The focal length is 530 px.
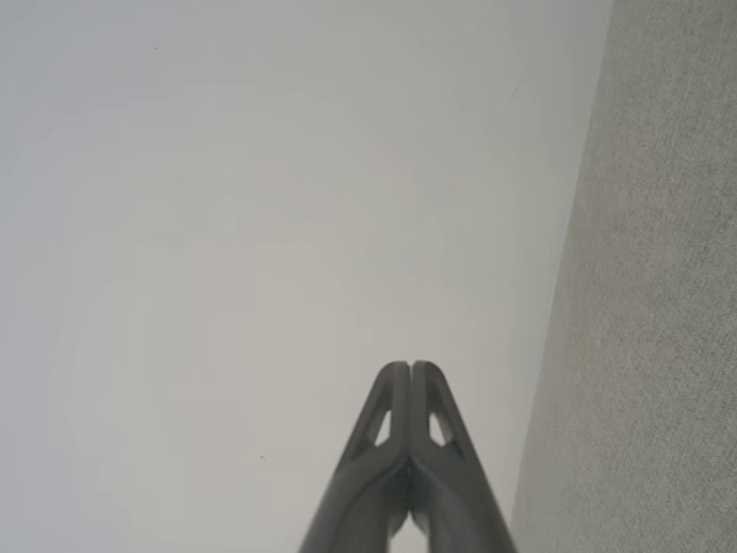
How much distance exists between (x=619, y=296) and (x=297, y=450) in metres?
0.490

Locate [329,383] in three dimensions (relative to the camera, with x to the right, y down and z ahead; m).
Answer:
(-0.046, 0.128, 0.629)

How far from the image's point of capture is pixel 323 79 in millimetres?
506

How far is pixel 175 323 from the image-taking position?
584 mm

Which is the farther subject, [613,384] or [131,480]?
[131,480]

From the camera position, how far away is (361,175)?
0.541 m

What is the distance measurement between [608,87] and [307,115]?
0.976 feet

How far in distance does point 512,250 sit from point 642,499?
37.4cm

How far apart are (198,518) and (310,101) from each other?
1.803ft

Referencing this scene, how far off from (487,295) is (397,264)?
0.114 m

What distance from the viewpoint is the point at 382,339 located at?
0.614 metres

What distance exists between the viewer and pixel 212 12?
18.84 inches

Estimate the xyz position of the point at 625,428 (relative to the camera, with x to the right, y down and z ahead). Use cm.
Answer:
(13.2, 7.9, 25.9)

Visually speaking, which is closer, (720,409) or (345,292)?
(720,409)

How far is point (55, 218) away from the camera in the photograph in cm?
53.6

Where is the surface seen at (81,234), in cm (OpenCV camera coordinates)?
(-28.7, -4.1, 54.2)

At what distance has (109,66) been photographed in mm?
488

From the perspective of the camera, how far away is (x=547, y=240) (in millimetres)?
586

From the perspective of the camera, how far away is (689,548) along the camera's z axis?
0.657 feet

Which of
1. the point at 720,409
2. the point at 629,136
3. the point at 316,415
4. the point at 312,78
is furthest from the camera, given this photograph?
the point at 316,415

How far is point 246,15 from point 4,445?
0.564 m

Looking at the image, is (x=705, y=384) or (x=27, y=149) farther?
(x=27, y=149)

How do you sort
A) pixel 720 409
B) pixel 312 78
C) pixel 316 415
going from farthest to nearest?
pixel 316 415 > pixel 312 78 > pixel 720 409
